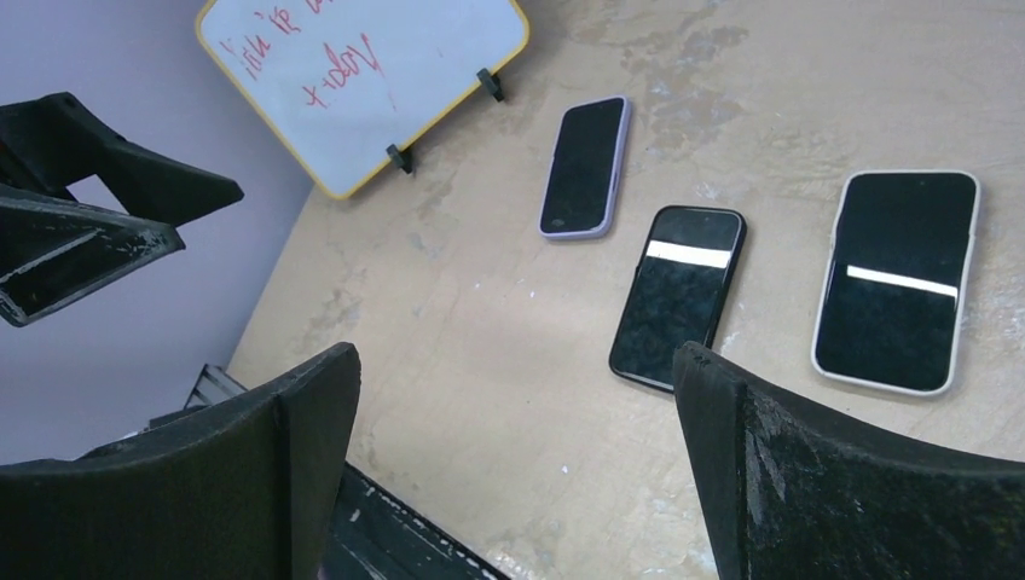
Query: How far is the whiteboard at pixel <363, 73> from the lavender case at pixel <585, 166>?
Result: 32.0 centimeters.
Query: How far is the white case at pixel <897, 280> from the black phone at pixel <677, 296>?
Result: 14.3 centimeters.
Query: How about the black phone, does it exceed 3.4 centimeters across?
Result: Yes.
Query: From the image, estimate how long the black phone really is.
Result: 15.0 centimeters.
